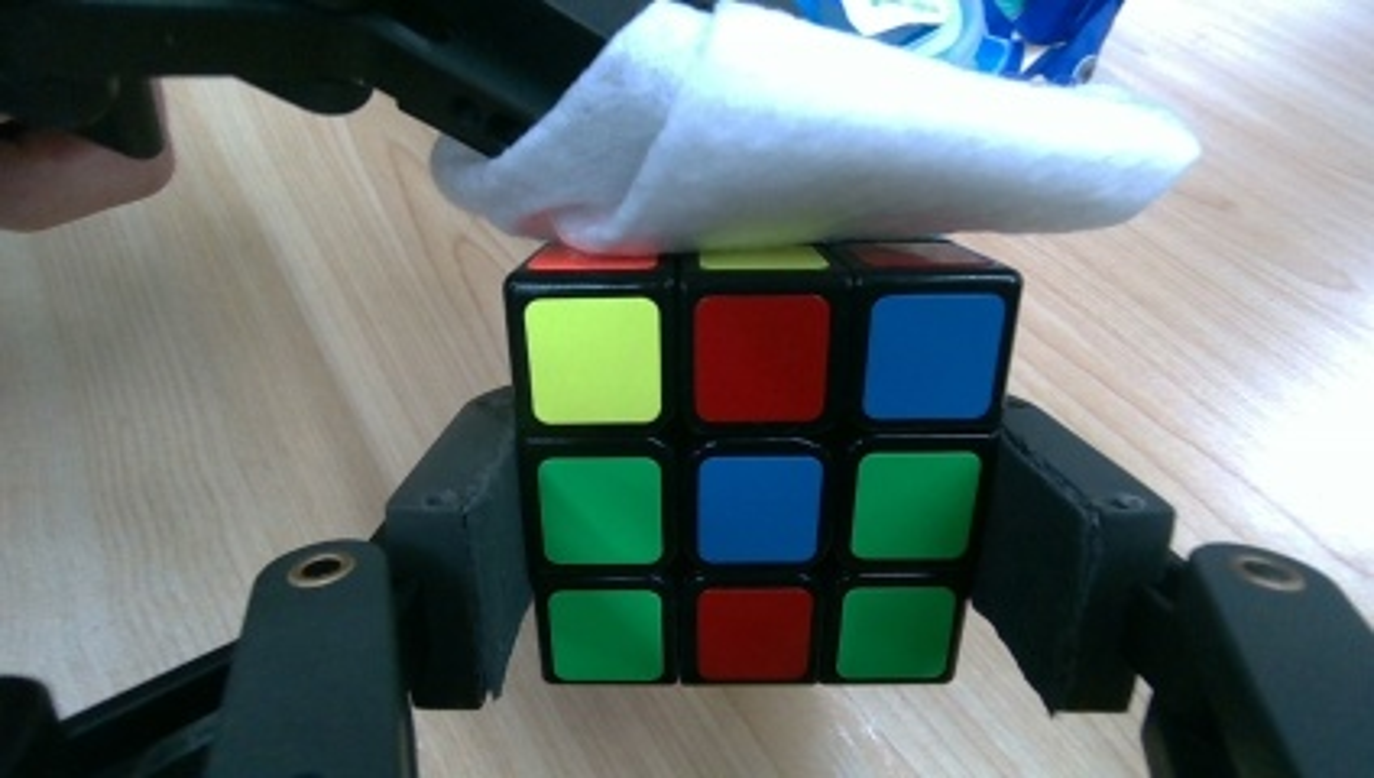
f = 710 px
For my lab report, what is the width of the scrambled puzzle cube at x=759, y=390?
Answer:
5.3 centimetres.
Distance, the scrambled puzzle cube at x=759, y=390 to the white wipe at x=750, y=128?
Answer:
2.7 centimetres.
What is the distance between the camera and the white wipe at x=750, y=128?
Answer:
6.3 centimetres.
